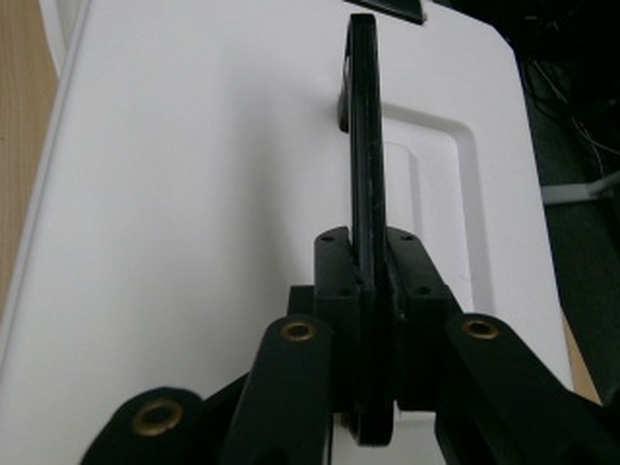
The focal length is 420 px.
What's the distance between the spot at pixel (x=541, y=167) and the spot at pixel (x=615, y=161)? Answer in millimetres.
It's about 406 millimetres.

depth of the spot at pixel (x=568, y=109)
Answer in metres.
The spot at pixel (x=568, y=109) sits about 1.662 metres away.

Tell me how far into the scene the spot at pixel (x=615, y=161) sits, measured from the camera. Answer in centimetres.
Around 163.3 centimetres.

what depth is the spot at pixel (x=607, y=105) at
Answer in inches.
About 66.8 inches from the camera.

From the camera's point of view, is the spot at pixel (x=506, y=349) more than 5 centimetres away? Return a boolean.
True

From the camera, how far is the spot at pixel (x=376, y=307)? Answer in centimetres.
I'd say 8.8 centimetres.

